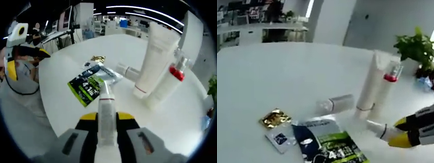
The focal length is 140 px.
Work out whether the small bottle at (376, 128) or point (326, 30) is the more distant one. It's point (326, 30).
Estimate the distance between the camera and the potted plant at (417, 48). The potted plant at (417, 48) sits about 826 mm away.
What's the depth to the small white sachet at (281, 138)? Looks like 263 mm.
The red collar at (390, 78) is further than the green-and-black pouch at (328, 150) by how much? Roughly 78 mm.
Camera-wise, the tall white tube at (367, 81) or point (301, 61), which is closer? The tall white tube at (367, 81), I think.
